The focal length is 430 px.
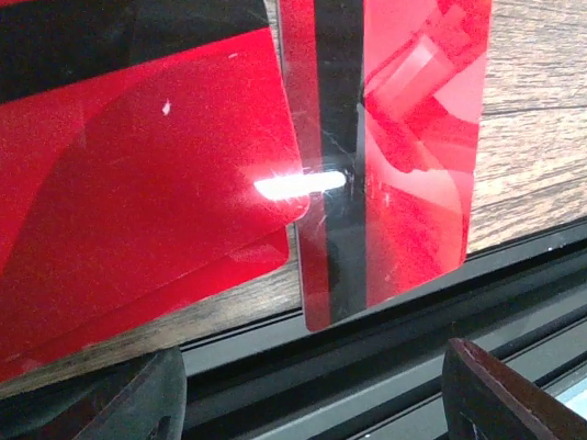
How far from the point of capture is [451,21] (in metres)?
0.09

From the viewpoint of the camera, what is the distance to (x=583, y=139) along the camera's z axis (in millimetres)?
134

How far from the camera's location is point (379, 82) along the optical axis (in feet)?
0.29

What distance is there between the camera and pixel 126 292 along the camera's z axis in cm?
7.7

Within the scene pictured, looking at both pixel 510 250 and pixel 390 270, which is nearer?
pixel 390 270

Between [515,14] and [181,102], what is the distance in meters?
0.08

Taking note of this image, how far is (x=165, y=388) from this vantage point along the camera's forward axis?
0.08m

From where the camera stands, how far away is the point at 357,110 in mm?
87

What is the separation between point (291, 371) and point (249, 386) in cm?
1.2

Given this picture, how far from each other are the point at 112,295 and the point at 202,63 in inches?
1.66

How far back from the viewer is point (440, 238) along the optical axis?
0.12m

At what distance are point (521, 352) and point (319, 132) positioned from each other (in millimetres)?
132

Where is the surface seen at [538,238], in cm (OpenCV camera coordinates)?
(8.8, 0.7, 15.0)

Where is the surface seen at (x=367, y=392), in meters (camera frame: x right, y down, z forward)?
(0.021, 0.048, 0.120)

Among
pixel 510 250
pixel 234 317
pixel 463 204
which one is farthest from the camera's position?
pixel 510 250

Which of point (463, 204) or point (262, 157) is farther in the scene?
point (463, 204)

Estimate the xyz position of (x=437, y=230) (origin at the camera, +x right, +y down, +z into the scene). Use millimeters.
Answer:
(38, 3, 113)

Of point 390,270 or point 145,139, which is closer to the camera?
point 145,139

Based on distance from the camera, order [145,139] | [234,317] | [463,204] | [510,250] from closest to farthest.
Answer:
[145,139], [234,317], [463,204], [510,250]

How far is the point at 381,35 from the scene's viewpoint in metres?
0.08

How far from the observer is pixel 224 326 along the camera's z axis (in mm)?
92

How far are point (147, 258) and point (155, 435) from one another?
0.113 ft

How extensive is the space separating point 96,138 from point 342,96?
0.04m
